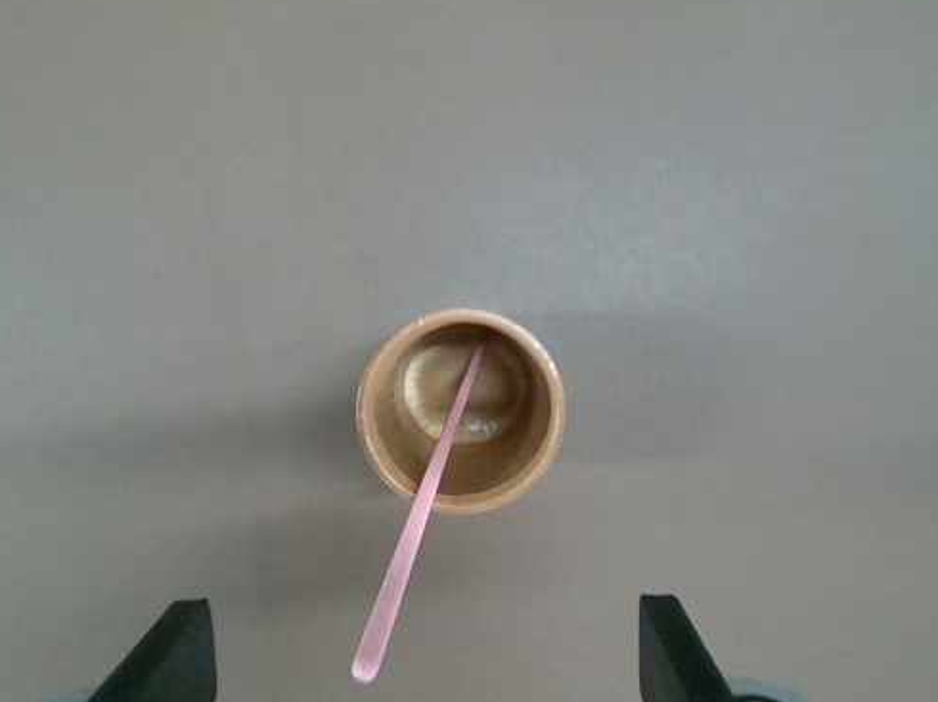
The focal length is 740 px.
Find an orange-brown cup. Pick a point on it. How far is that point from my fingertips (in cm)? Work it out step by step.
Where the fingertips would meet: pixel (426, 613), depth ~ 16.4 cm
Orange-brown cup: pixel (414, 408), depth ~ 39.8 cm
Ahead = object depth - fingertip depth = 39.8 - 16.4 = 23.4 cm
Right of the fingertips ~ -2.2 cm
Down from the fingertips ~ -2.5 cm
Total distance = sqrt(ahead**2 + right**2 + down**2) = sqrt(23.4**2 + (-2.2)**2 + (-2.5)**2) = 23.6 cm
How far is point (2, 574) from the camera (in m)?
0.419
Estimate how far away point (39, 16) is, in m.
0.408
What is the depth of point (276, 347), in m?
0.413
